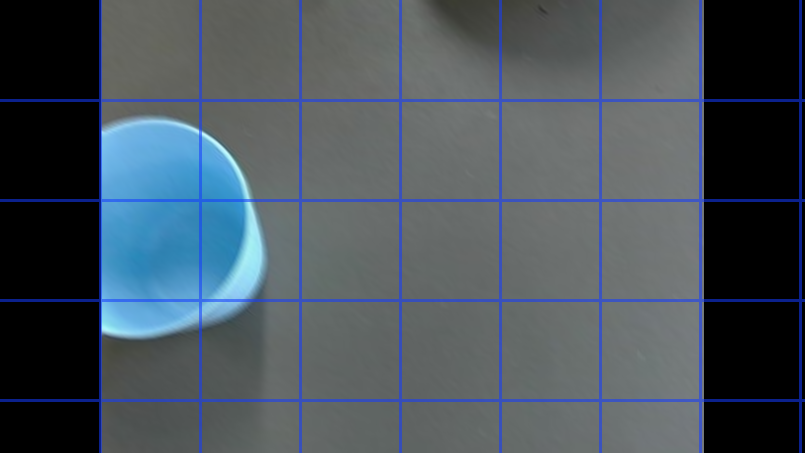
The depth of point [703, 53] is thirty-five centimetres.
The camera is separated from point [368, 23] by thirty-six centimetres.
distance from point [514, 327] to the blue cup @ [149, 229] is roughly seventeen centimetres
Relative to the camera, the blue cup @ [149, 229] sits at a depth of thirty-two centimetres.
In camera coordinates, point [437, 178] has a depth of thirty-four centimetres.
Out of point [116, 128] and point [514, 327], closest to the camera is point [116, 128].
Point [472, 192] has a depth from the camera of thirty-four centimetres.
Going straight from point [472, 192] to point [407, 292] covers five centimetres.
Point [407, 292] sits thirty-three centimetres from the camera.
